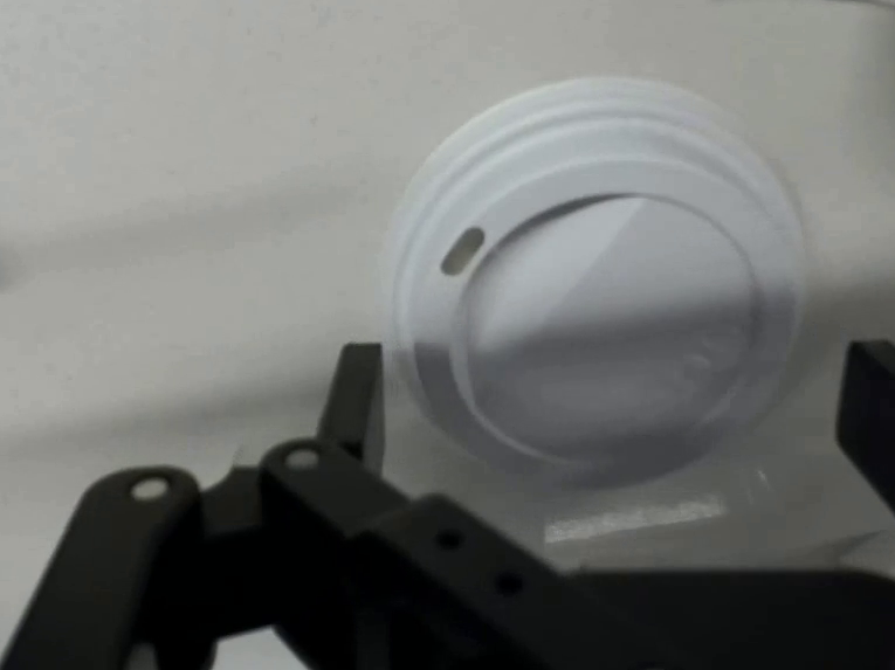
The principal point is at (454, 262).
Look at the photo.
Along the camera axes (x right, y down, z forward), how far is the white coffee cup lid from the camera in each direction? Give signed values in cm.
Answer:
(2.9, -0.5, 17.6)
